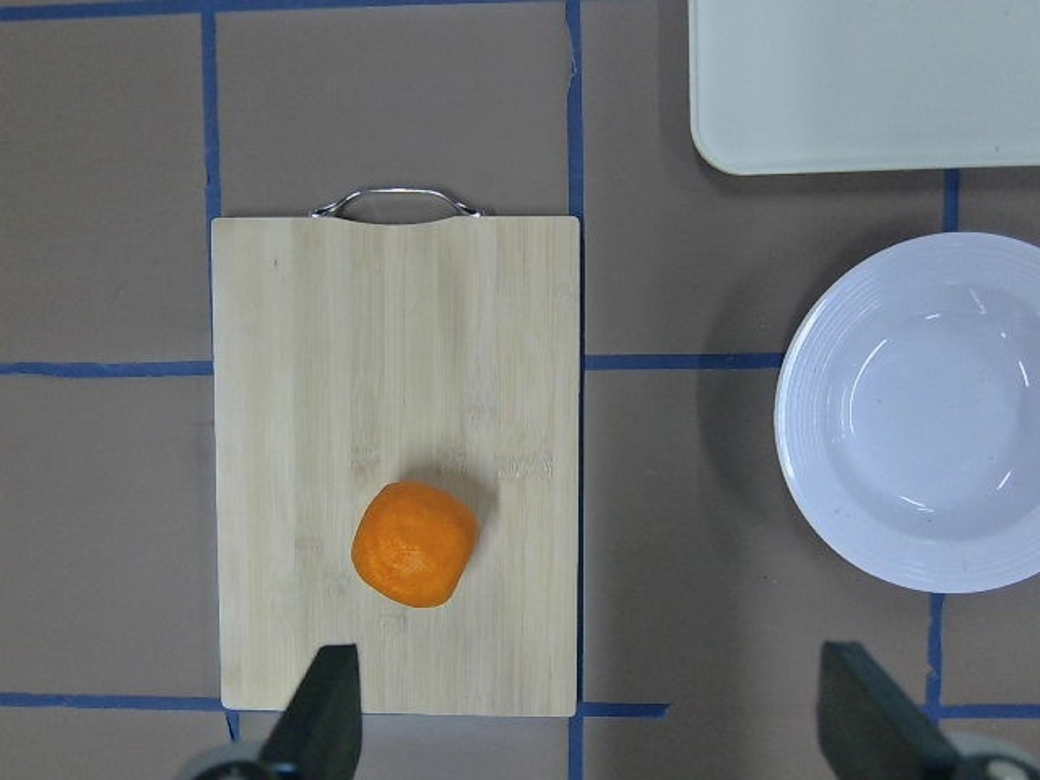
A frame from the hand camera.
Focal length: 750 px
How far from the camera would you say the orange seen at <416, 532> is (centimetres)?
43.5 cm

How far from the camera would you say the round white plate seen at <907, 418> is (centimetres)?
49.0 cm

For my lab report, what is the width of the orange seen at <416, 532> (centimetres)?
6.6 cm

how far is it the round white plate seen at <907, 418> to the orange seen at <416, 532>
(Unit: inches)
12.7 in

